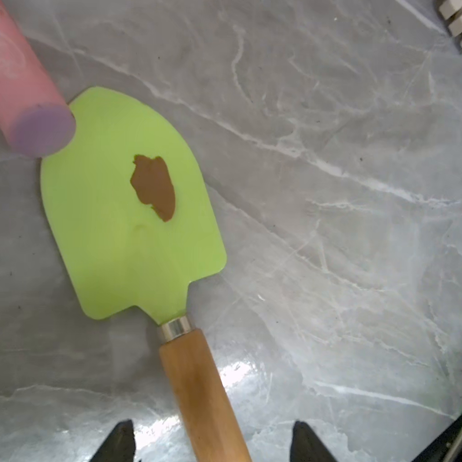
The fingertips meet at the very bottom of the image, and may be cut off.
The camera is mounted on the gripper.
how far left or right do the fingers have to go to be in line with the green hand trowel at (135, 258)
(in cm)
Left 3.5 centimetres.
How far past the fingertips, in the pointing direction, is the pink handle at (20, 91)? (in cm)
~5.9 centimetres.
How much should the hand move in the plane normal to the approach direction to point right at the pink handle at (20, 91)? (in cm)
Left 6.6 centimetres, up 9.2 centimetres.
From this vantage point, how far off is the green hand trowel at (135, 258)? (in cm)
~14.4 centimetres.
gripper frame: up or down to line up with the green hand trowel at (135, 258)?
Up.
